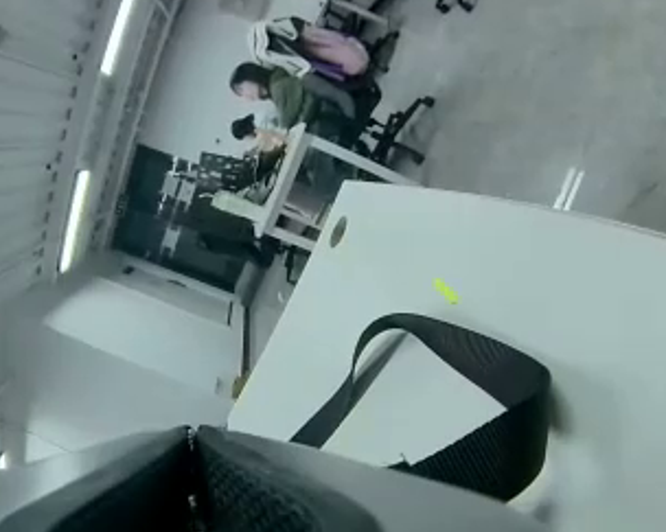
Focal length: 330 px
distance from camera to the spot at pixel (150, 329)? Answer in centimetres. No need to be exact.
That's 336 centimetres.
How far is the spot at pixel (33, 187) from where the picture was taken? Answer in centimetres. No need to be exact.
Close to 228 centimetres.
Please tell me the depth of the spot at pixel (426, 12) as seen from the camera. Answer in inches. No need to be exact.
It's 102 inches away.
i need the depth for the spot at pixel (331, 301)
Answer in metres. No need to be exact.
Depth: 0.52 metres.
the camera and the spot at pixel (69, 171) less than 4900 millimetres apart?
Yep.
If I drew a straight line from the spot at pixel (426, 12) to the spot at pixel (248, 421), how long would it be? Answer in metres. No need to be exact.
Around 3.30 metres, point to point.
